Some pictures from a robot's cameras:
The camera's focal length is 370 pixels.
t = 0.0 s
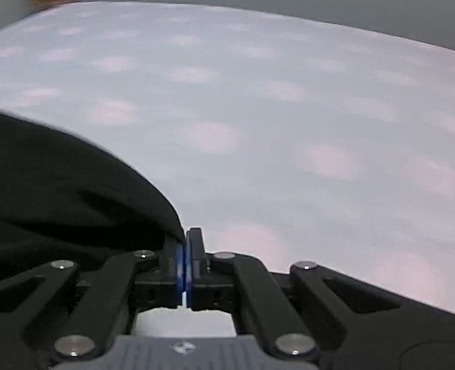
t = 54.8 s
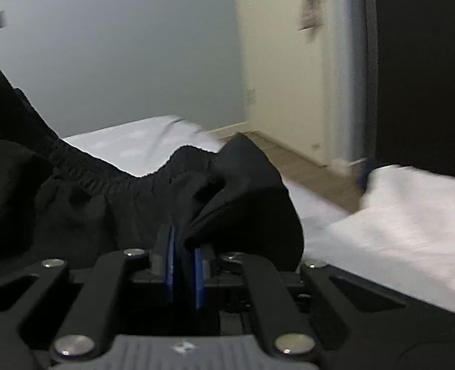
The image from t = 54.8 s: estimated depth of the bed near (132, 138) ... 133.6 cm.
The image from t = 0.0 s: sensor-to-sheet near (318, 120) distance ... 50.5 cm.
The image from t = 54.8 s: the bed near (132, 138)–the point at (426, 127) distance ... 122.1 cm.
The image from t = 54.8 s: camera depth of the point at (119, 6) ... 209.8 cm.
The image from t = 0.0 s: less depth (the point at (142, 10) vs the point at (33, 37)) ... The point at (33, 37).
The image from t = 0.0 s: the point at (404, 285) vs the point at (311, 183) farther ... The point at (311, 183).
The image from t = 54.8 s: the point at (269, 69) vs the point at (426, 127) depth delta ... 103.1 cm.
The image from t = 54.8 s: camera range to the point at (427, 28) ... 128.1 cm.
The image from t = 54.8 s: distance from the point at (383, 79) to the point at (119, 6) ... 162.4 cm.
